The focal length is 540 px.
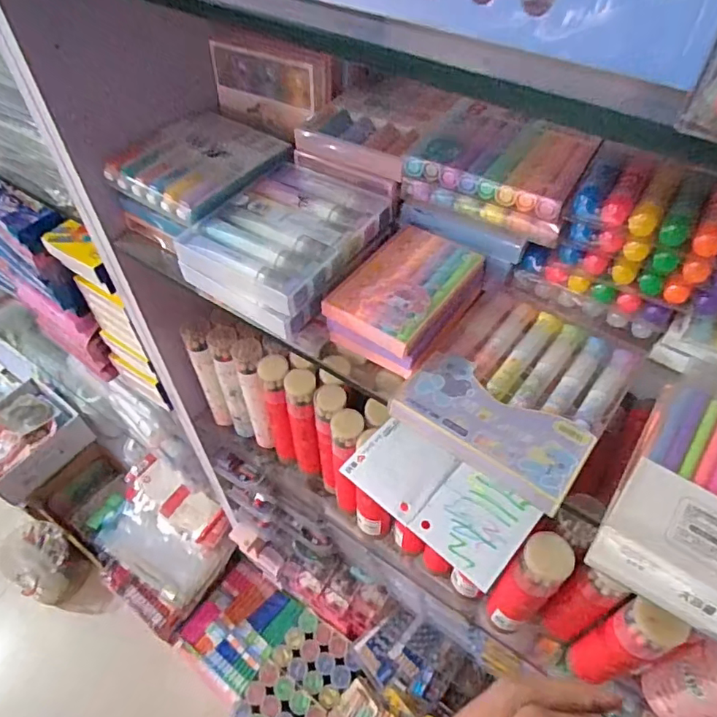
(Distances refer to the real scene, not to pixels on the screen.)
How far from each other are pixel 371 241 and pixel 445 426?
0.585 ft

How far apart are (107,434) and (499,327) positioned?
126.9 cm

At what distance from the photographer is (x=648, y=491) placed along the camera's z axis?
0.33 metres

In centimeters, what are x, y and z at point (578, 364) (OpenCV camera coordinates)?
(16.3, 0.5, 40.0)

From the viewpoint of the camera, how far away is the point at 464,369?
1.292ft

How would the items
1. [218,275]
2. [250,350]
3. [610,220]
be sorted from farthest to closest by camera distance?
[250,350], [218,275], [610,220]

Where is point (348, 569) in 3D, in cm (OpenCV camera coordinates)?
(-1.7, 36.9, 94.9)

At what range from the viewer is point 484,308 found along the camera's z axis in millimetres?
445

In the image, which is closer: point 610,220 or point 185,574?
point 610,220

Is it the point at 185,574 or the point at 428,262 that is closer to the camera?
the point at 428,262

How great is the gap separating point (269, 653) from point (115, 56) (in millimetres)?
1065

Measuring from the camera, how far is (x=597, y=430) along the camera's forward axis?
35.9 cm

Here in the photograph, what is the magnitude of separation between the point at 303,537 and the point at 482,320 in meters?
0.63

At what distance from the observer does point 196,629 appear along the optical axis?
1.14 m

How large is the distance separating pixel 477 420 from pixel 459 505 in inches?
5.63

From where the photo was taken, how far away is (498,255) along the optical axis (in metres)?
0.44

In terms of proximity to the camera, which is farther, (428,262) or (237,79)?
(237,79)

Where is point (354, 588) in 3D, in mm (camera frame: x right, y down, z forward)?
(-7, 408, 962)

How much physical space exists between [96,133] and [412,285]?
31.4 centimetres

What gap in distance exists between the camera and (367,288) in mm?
416

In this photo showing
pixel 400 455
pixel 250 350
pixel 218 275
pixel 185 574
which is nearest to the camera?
pixel 218 275

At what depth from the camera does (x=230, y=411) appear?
704mm

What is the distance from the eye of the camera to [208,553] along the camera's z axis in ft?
3.62
